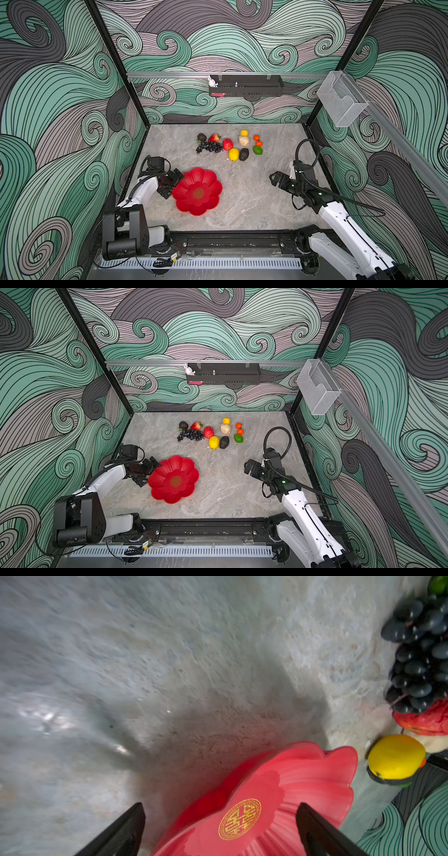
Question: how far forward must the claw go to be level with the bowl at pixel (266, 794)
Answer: Close to 0.053 m.

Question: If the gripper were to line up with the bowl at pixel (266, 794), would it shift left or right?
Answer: Easy: right.

